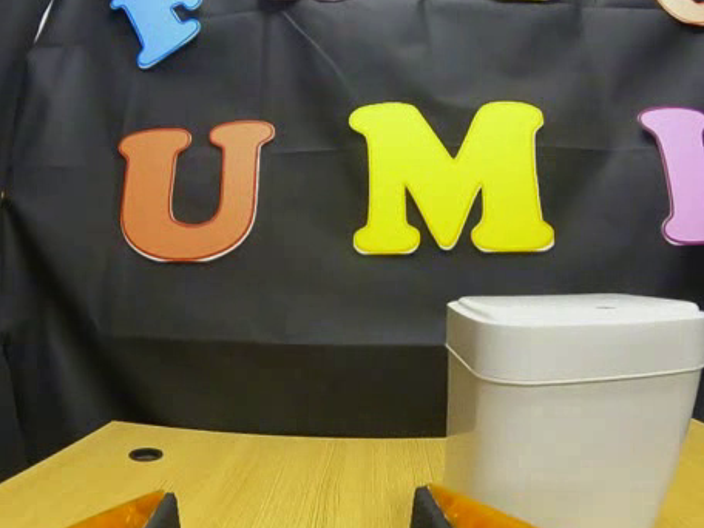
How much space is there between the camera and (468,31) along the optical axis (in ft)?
2.640

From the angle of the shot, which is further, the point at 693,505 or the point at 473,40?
the point at 473,40

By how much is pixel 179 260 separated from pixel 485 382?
60.3 centimetres

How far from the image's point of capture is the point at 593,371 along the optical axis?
0.272 meters

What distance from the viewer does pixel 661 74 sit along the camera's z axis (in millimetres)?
743

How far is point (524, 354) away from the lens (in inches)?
11.06

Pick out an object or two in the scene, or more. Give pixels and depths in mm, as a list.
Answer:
- white desktop bin [575,422]: 274 mm

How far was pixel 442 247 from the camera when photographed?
771mm

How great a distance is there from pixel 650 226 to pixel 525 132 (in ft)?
0.919

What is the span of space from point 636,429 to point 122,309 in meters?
0.744

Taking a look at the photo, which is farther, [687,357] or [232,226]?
[232,226]

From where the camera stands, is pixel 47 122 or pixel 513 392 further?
pixel 47 122

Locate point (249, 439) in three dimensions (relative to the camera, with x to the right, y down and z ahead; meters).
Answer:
(-0.154, 0.304, 0.699)

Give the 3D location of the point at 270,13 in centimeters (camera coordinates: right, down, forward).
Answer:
(-14.3, -55.6, 83.5)

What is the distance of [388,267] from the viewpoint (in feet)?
2.526

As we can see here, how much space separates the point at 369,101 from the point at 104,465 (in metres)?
0.762

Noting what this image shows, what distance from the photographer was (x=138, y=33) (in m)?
0.828

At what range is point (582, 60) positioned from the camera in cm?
78.2
